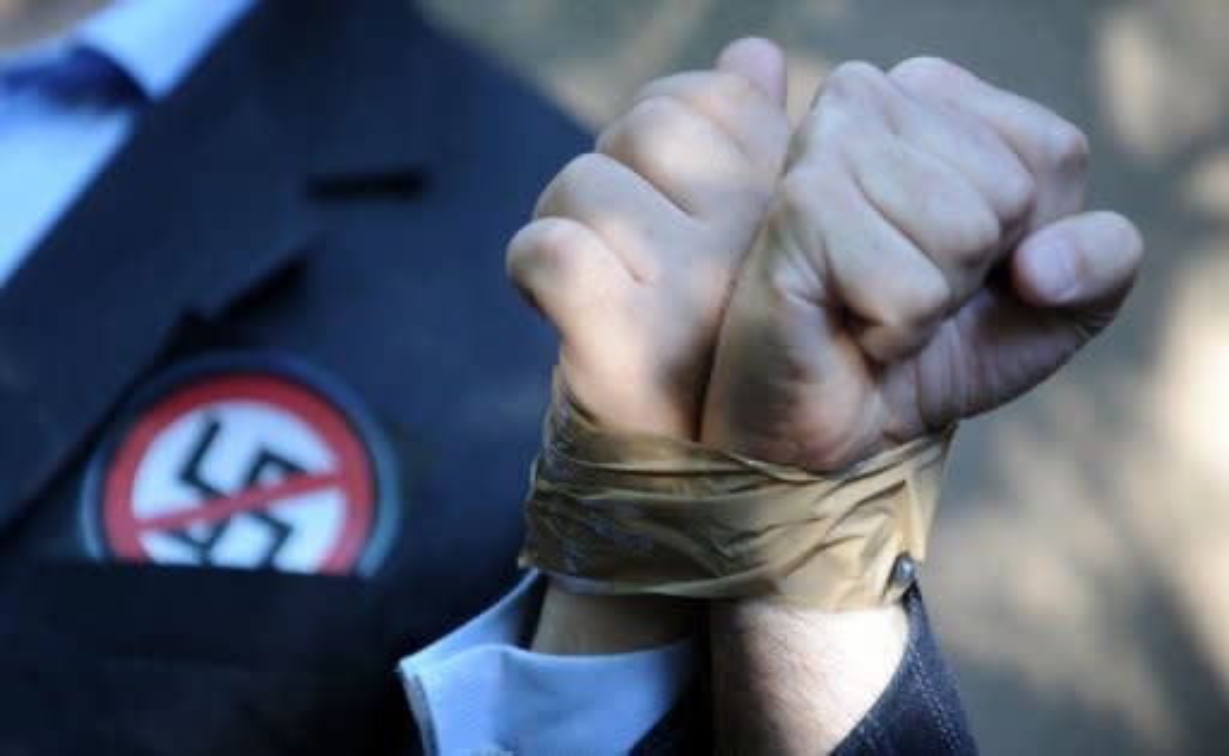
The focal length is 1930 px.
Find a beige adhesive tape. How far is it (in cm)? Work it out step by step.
Position in the image: (723, 519)
Edges: (526, 505), (925, 534)
Size in pixels = √((925 − 526)² + (534 − 505)²) = 400 px
True size ≈ 10.8 cm
Distance = focal length × true size ÷ size in pixels = 1930 × 10.8 ÷ 400 = 52.1 cm
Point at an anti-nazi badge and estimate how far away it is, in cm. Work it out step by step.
Position in the image: (243, 474)
Edges: (90, 471), (394, 476)
Size in pixels = √((394 − 90)² + (476 − 471)²) = 304 px
True size ≈ 11.1 cm
Distance = focal length × true size ÷ size in pixels = 1930 × 11.1 ÷ 304 = 70.5 cm
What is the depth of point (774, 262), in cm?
47.5
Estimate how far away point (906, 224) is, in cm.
46.9
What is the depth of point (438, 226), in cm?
78.7
